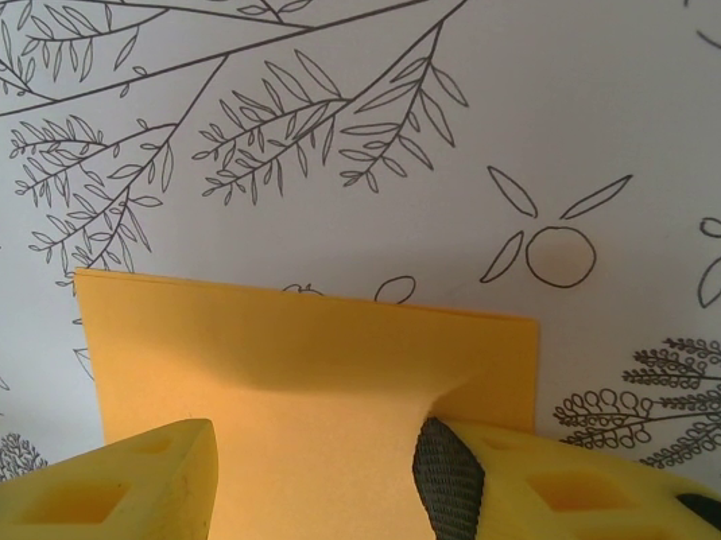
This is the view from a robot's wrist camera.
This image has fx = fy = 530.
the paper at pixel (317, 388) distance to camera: 10 cm
